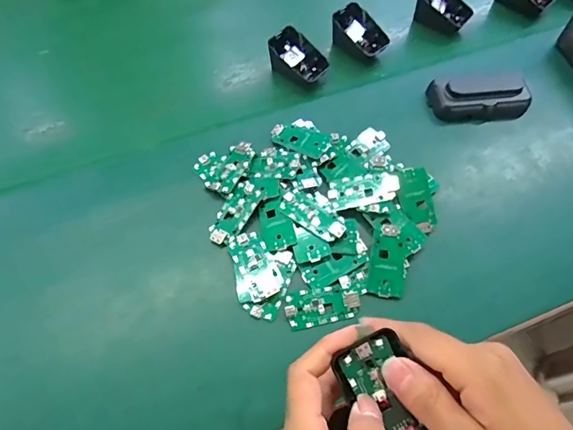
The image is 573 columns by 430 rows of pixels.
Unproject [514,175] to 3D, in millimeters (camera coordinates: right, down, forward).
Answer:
(234, -40, 446)

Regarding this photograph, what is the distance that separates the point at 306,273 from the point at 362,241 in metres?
0.061

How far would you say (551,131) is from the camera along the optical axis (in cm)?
48.0

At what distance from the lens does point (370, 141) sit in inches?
18.01

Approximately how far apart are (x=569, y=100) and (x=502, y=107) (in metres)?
0.101

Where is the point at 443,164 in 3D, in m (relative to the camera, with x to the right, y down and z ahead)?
(0.172, -0.055, 0.477)

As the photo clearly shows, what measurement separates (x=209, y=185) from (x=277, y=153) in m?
0.076

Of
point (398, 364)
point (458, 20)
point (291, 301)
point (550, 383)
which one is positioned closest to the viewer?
point (398, 364)

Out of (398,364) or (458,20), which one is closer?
(398,364)

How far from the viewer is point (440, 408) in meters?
0.233

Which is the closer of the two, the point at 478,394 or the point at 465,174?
the point at 478,394

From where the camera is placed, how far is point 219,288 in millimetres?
387

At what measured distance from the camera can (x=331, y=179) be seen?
17.02 inches

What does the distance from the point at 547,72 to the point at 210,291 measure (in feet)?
1.528

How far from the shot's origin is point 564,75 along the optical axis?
0.524m

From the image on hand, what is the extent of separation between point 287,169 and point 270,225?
2.36 inches

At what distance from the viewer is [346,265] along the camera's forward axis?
0.396 metres

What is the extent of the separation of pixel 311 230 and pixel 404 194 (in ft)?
0.320

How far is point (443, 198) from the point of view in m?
0.490

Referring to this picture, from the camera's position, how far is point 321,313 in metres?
0.377

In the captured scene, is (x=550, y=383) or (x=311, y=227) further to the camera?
(x=550, y=383)

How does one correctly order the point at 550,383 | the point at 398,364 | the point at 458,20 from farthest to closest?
the point at 550,383
the point at 458,20
the point at 398,364

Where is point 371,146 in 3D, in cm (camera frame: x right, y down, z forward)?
(8.9, -7.2, 45.6)
